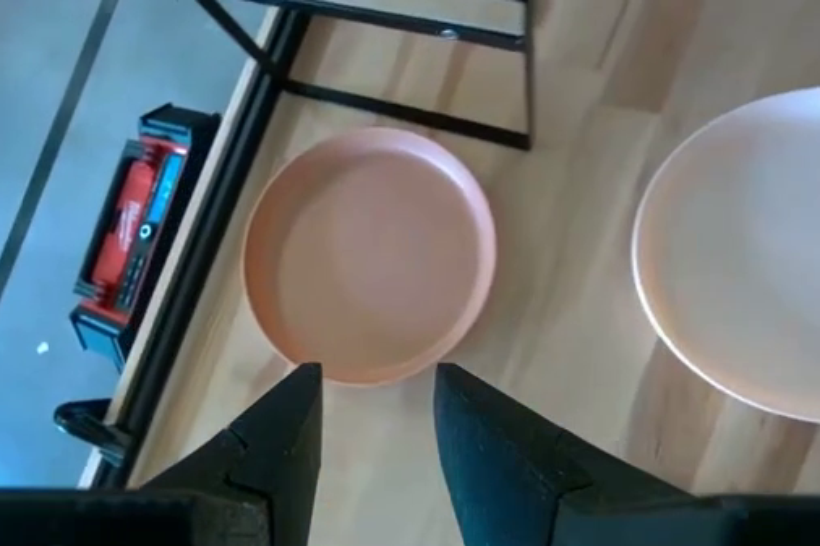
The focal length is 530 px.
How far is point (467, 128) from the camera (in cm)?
37.8
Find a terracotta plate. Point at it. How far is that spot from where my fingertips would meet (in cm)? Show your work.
Where the fingertips would meet: pixel (386, 387), depth ≈ 11.0 cm
Terracotta plate: pixel (371, 242), depth ≈ 39.1 cm
Forward = object depth − fingertip depth = 39.1 − 11.0 = 28.1 cm
Right of the fingertips ≈ 1.6 cm
Down from the fingertips ≈ -5.9 cm
Straight-line distance = √(forward² + right² + down²) = √(28.1² + 1.6² + (-5.9)²) = 28.8 cm
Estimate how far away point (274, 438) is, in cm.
7.1
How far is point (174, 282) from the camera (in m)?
0.423
